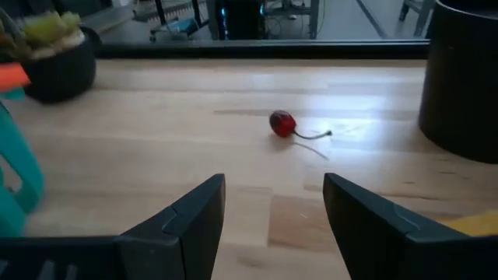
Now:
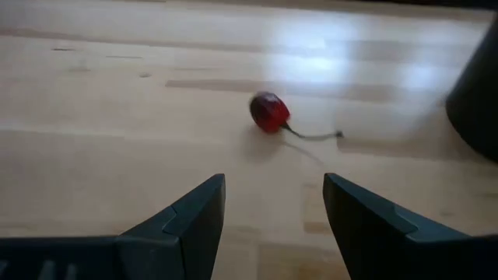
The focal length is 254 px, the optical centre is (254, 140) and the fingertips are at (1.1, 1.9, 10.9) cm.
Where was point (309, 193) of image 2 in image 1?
[309, 170]
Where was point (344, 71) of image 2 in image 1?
[340, 102]
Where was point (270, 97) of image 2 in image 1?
[282, 112]
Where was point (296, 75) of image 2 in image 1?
[305, 105]
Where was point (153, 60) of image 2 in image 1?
[208, 100]
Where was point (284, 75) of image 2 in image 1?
[296, 105]
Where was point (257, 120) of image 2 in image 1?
[274, 128]
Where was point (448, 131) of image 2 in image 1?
[417, 134]
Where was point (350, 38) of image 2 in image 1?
[344, 82]
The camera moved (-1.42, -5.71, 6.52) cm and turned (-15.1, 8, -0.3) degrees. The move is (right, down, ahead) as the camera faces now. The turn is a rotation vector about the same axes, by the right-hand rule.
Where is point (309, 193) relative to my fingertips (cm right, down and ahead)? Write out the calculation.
Same point in image 1: (309, 170)
Lens distortion: small
Without the rotation = (309, 170) rotated by (15.1, -8, 0.3) degrees = (273, 103)
Disparity in y = 103 - 193 = -90 px
Pixels from centre = 103 - 140 = -37 px
Depth = (focal length · move down - pixels from centre · move ahead) / disparity = (254 · (-5.71) - (-37) · 6.52) / (-90) = (-1450.34 - (-241.24)) / (-90) = -1209.1 / (-90) = 13.4 cm
Right of the camera = (x - centre x) · depth / focal length = (309 - 254) · 13.4 / 254 = 2.9 cm
Down from the camera = (y - centre y) · depth / focal length = (193 - 140) · 13.4 / 254 = 2.8 cm
From the fingertips = (right, down, depth) - fingertips = (2.9, 2.8, 13.4) - (1.1, 1.9, 10.9) = (1.8, 0.9, 2.5) cm
Between the fingers? no
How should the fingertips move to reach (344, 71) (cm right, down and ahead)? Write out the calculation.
Same point in image 1: (340, 102)
Lens distortion: small
Without the rotation = (340, 102) rotated by (15.1, -8, 0.3) degrees = (307, 32)
Disparity in y = 32 - 71 = -39 px
Pixels from centre = 32 - 140 = -108 px
Depth = (focal length · move down - pixels from centre · move ahead) / disparity = (254 · (-5.71) - (-108) · 6.52) / (-39) = (-1450.34 - (-704.16)) / (-39) = -746.18 / (-39) = 19.1 cm
Right of the camera = (x - centre x) · depth / focal length = (344 - 254) · 19.1 / 254 = 6.8 cm
Down from the camera = (y - centre y) · depth / focal length = (71 - 140) · 19.1 / 254 = -5.2 cm
From the fingertips = (right, down, depth) - fingertips = (6.8, -5.2, 19.1) - (1.1, 1.9, 10.9) = (5.7, -7.1, 8.2) cm
Between the fingers? no
